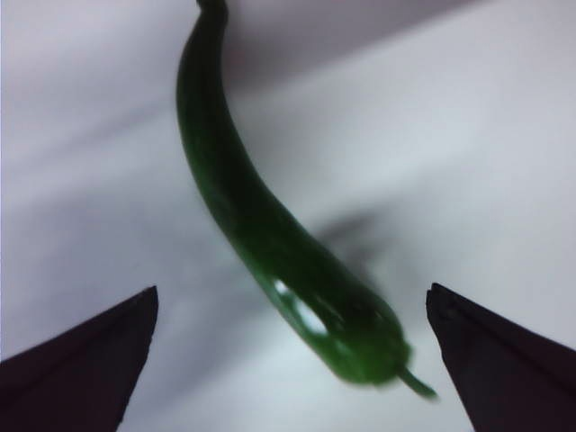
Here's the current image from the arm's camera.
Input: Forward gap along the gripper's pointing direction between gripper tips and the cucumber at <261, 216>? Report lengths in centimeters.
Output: ~1.6 centimeters
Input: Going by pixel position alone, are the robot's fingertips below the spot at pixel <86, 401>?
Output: no
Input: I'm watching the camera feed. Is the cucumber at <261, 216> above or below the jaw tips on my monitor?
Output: above
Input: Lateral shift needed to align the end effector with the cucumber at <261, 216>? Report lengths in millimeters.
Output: left 11 millimeters
